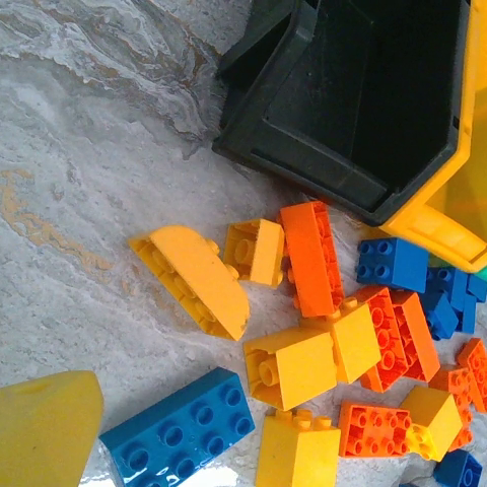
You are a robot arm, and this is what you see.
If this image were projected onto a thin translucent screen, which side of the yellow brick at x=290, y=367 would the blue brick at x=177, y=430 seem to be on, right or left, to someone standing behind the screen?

right

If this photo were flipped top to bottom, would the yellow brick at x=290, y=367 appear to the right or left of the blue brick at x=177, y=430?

right

